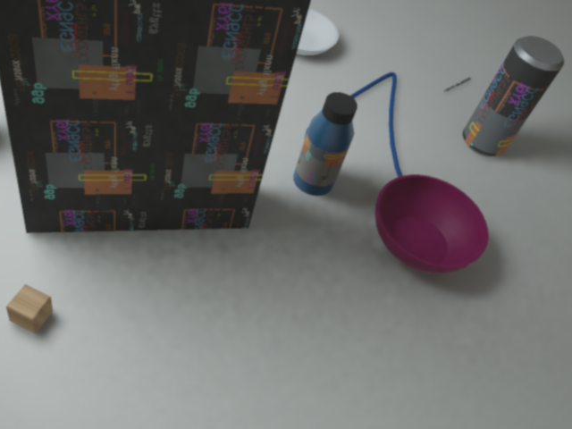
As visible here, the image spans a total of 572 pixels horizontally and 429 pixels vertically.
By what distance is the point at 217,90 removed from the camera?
1.499 feet

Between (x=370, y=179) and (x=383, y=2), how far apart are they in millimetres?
348

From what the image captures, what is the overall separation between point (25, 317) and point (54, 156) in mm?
123

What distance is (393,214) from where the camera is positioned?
638 mm

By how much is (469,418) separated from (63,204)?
37.8 centimetres

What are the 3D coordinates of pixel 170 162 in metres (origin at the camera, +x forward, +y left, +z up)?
(0.507, 0.092, 0.042)

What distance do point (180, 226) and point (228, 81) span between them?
172 mm

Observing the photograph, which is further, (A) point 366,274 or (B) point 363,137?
(B) point 363,137

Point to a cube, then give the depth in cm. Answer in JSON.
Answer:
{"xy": [29, 308], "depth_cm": 47.8}

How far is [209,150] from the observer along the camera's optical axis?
0.505 meters

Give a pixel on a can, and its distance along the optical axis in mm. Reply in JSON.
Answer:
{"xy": [512, 95], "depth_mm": 665}

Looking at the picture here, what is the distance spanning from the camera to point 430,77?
81.0 cm

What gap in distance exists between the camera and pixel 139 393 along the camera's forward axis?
48.0 centimetres

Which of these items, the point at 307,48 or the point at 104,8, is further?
the point at 307,48

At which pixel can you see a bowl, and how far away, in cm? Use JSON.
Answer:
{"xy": [430, 224], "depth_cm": 64.6}

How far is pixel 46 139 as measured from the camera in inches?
18.25

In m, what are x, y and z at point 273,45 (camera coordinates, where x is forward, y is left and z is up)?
(0.434, 0.009, 0.115)

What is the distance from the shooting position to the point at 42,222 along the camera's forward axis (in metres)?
0.537

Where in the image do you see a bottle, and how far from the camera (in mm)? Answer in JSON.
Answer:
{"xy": [325, 145], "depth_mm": 588}

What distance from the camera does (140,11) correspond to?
0.394 metres

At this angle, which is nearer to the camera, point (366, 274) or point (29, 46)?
point (29, 46)
